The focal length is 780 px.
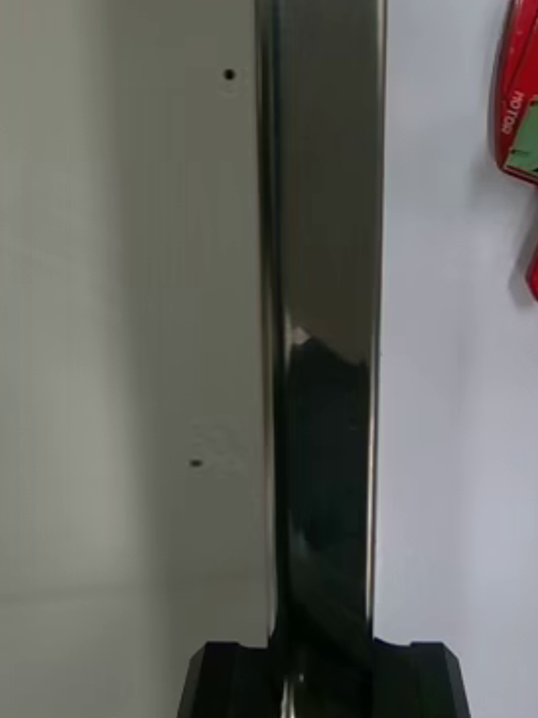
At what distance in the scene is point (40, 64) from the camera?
0.363 feet

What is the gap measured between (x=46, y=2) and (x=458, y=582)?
127 millimetres

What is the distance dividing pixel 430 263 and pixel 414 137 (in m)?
0.021

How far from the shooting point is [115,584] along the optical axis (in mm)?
144

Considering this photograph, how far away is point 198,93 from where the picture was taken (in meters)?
0.115

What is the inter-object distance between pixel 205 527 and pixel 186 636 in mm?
23

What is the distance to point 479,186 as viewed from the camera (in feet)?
0.419

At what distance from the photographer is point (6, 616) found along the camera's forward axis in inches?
5.62

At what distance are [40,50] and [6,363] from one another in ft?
0.159

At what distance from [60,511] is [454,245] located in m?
0.081

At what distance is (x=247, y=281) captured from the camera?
5.03 inches

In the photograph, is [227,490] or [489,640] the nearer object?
[227,490]

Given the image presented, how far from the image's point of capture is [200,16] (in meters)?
0.111

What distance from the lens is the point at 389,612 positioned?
15.7 centimetres

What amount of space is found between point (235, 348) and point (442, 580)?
6.5cm

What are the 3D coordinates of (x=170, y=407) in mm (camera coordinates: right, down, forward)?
(-16, 8, 134)

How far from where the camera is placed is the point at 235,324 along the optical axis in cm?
13.0

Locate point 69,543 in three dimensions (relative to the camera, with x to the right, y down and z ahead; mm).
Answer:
(-34, 31, 139)

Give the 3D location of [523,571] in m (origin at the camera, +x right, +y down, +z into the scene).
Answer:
(0.051, 0.043, 0.158)
